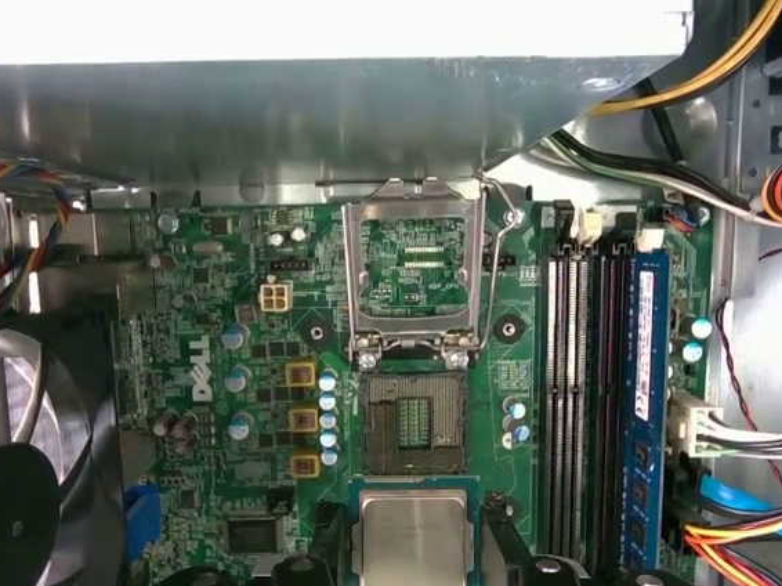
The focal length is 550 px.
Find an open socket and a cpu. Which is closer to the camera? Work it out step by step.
Open socket: at (412, 423), depth ≈ 21.8 cm
Cpu: at (412, 550), depth ≈ 14.7 cm
Depths: 14.7 < 21.8
Closer: cpu
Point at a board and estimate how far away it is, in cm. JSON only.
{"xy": [217, 380], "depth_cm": 21.6}
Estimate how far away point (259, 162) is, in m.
0.16
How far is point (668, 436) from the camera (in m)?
0.21
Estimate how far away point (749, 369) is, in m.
0.23
